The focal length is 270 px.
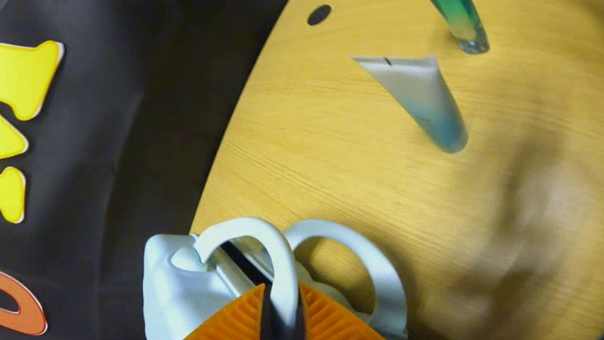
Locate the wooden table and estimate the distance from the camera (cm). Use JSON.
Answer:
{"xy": [336, 147], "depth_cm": 29.3}

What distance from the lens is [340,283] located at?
228 mm

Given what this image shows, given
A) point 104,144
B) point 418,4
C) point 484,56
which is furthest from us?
point 104,144

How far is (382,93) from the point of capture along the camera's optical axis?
267 mm

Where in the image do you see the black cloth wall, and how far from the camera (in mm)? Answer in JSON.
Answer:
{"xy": [127, 80], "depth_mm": 323}

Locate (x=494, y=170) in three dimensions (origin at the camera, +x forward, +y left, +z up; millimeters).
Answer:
(170, -153, 1)

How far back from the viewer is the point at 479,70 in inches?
7.57

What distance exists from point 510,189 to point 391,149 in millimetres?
121

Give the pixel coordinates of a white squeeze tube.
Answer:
(419, 98)

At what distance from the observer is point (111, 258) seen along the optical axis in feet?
1.239

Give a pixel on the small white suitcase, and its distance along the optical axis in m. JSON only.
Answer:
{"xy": [177, 289], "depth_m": 0.130}

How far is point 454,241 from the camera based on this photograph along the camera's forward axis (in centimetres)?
17.9

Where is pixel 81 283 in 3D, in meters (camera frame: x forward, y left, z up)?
(0.340, 0.431, -0.255)

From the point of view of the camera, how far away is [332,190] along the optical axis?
0.281 metres

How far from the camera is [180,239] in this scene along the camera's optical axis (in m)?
0.184

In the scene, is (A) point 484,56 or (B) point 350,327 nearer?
(B) point 350,327

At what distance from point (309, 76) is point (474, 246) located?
313 mm

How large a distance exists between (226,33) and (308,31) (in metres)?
0.144

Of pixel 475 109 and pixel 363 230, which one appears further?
pixel 363 230

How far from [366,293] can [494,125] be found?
0.648 ft

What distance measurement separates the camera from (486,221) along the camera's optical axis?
0.165 meters
